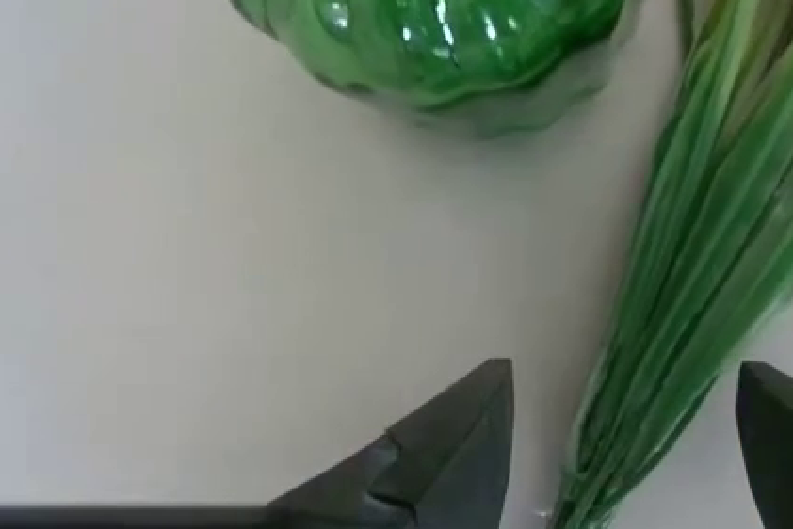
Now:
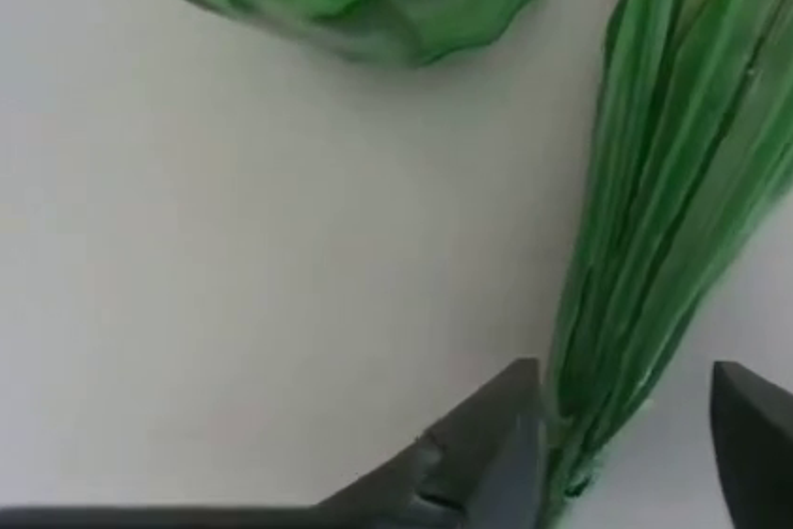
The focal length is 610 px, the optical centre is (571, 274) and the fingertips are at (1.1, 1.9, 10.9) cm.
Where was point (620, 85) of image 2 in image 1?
[666, 190]
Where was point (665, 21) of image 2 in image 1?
[710, 145]
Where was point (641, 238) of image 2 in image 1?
[669, 321]
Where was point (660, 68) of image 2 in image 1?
[701, 180]
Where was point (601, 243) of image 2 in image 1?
[634, 319]
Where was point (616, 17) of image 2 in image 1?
[667, 134]
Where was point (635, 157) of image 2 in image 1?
[672, 249]
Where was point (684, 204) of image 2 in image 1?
[710, 297]
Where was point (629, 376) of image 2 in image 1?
[645, 443]
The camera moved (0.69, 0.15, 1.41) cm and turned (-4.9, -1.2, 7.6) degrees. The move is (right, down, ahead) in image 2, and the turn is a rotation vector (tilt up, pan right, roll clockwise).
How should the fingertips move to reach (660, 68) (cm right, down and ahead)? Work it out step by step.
Match in image 1: (701, 180)
Lens distortion: small
Without the rotation = (701, 180) rotated by (4.9, 1.2, -7.6) degrees = (699, 108)
Shift in y = 108 − 68 = 40 px
Pixels from centre = 108 − 274 = -166 px
Depth = (focal length × move down − pixels from centre × move ahead) / shift = (610 × 0.15 − (-166) × 1.41) / 40 = (91.5 − (-234.06)) / 40 = 325.56 / 40 = 8.1 cm
Right of the camera = (x − centre x) × depth / focal length = (660 − 571) × 8.1 / 610 = 1.2 cm
Down from the camera = (y − centre y) × depth / focal length = (68 − 274) × 8.1 / 610 = -2.7 cm
From the fingertips = (right, down, depth) − fingertips = (1.2, -2.7, 8.1) − (1.1, 1.9, 10.9) = (0.1, -4.6, -2.8) cm
Between the fingers? no
